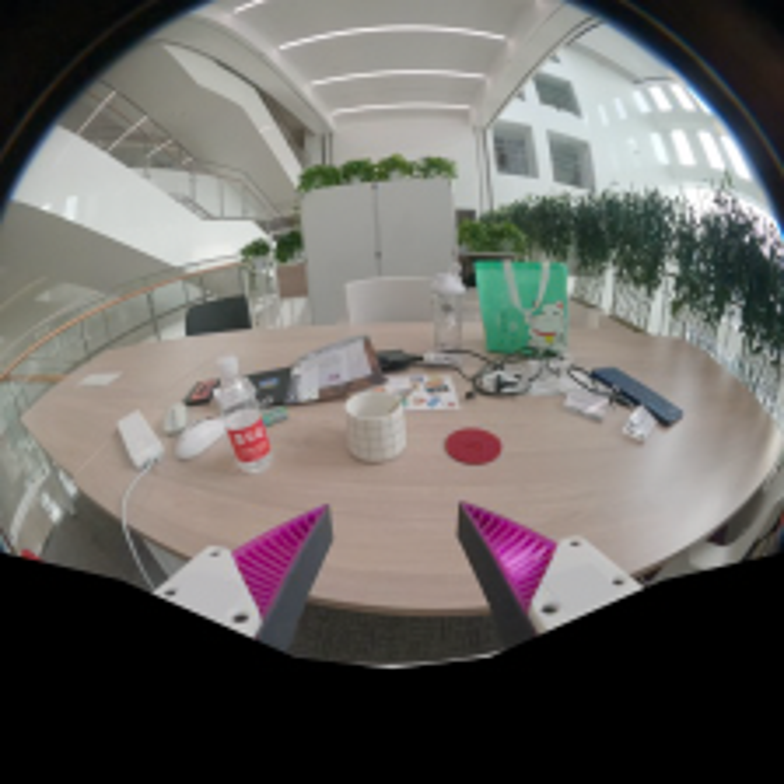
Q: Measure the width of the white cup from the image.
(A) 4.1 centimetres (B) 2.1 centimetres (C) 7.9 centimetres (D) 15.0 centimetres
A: C
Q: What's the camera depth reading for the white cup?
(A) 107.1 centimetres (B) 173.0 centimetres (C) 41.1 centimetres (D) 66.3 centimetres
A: C
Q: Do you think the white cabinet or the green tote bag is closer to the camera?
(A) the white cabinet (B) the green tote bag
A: B
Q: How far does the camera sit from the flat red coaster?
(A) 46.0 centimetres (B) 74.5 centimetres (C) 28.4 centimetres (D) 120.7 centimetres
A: A
